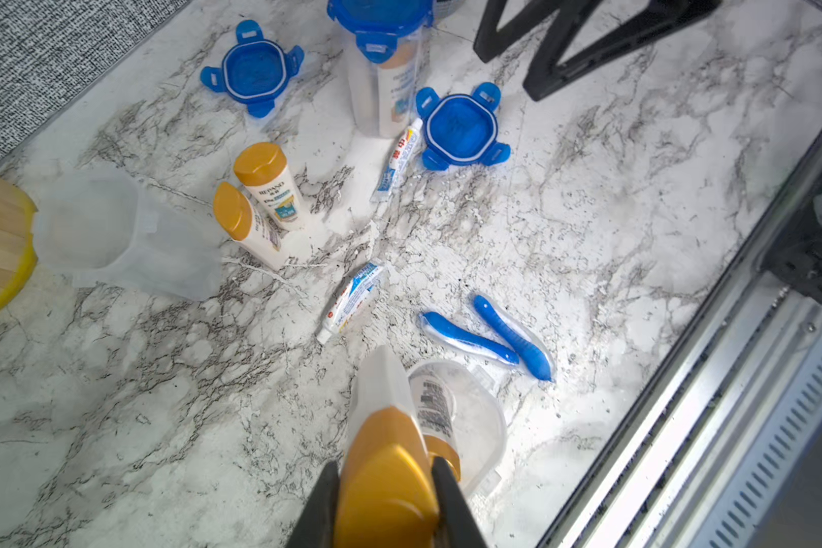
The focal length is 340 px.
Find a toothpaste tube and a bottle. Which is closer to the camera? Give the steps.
Toothpaste tube: at (367, 277), depth ~ 35.5 cm
Bottle: at (238, 215), depth ~ 26.1 cm
Depths: 26.1 < 35.5
Answer: bottle
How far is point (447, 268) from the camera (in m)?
0.369
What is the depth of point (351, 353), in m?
0.351
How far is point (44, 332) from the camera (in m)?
0.352
